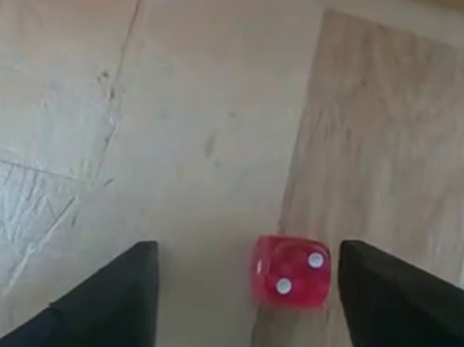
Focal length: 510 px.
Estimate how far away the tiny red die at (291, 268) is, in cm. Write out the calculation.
Physical size ≈ 1.4 cm
Edges: (291, 237), (291, 306)
Size in the image = 306 - 237 = 69 px
Distance = focal length * physical size / size in the image = 510 * 1.4 / 69 = 10.3 cm
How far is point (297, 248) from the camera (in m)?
0.10
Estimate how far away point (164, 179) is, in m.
0.11
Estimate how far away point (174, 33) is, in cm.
11.8
